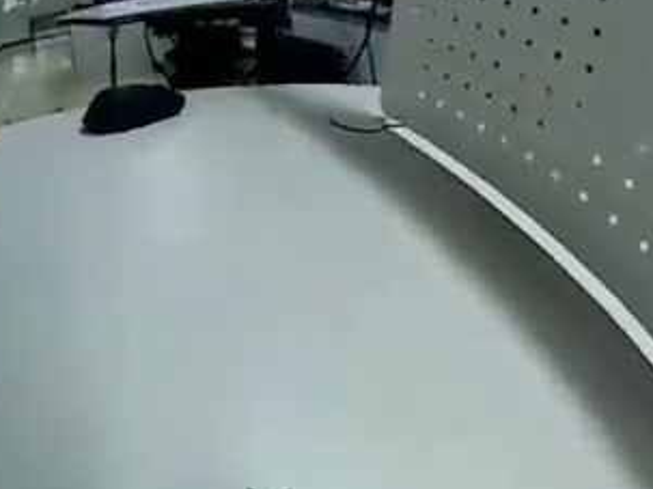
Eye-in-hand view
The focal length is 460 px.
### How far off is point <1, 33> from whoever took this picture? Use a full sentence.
In camera coordinates, point <1, 33> has a depth of 415 centimetres.

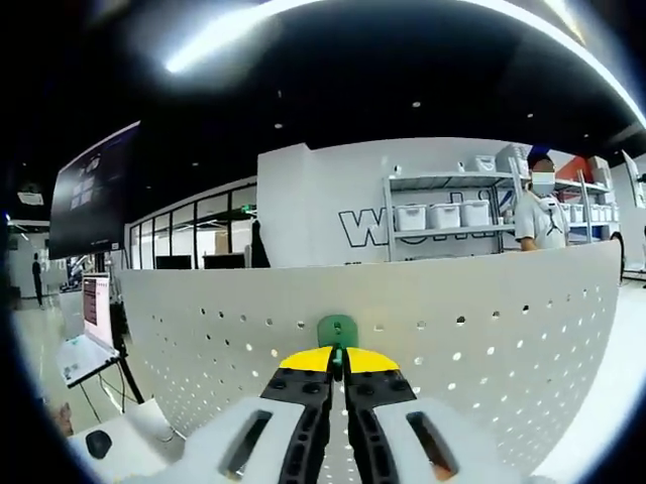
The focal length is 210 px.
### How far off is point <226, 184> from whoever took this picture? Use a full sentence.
In camera coordinates, point <226, 184> has a depth of 361 centimetres.

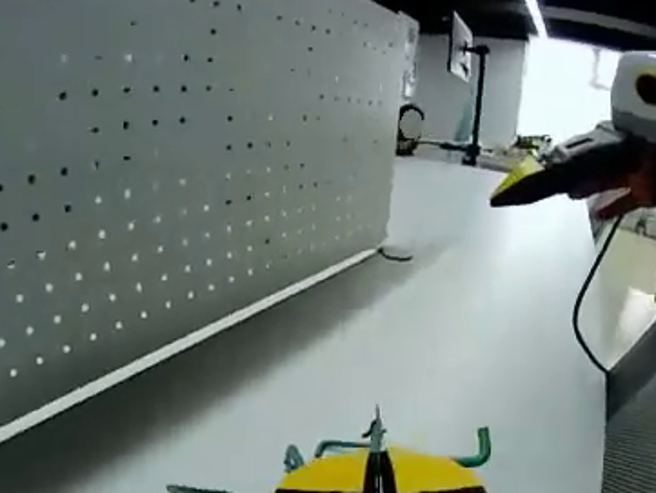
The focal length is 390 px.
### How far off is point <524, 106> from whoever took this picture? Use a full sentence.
In camera coordinates, point <524, 106> has a depth of 449 centimetres.

